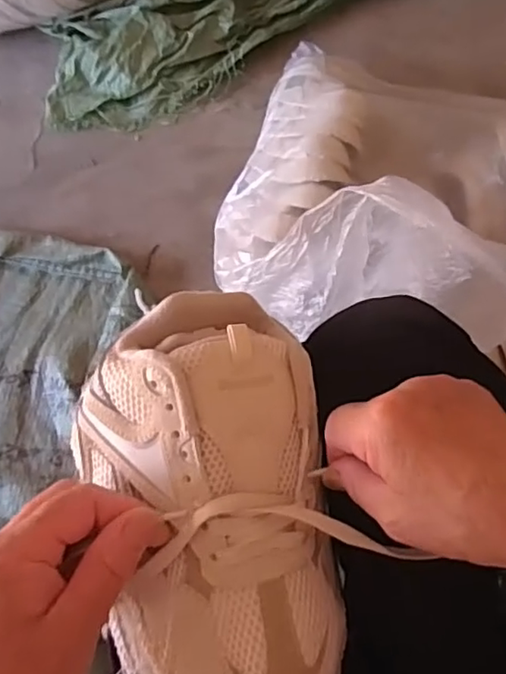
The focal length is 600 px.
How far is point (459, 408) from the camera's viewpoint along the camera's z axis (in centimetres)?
26.4

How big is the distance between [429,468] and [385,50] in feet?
2.974

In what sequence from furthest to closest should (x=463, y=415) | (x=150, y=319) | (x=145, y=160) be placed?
1. (x=145, y=160)
2. (x=150, y=319)
3. (x=463, y=415)

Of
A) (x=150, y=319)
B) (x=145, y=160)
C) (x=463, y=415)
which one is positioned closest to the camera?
(x=463, y=415)

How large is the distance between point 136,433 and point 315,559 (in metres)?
0.113

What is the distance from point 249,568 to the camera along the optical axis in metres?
0.306

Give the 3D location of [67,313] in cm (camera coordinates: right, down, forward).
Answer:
(-23.7, -3.7, 82.4)

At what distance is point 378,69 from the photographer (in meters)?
0.942

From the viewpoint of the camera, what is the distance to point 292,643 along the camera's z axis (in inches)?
11.64

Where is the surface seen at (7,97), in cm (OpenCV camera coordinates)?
(-37.4, -37.8, 95.0)

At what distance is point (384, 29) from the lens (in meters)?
0.961

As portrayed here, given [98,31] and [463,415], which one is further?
[98,31]

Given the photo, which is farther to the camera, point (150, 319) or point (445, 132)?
point (445, 132)

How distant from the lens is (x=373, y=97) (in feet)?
2.198

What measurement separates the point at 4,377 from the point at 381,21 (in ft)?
2.649

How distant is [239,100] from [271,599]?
0.784 metres

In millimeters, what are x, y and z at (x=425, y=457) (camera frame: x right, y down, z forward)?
(73, 49, 248)

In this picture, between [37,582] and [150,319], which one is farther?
[150,319]

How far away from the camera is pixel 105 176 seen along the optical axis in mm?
888

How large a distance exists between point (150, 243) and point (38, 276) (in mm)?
152

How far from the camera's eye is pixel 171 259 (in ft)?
2.778

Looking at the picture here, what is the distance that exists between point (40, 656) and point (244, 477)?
4.22 inches

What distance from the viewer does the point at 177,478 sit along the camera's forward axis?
308 millimetres
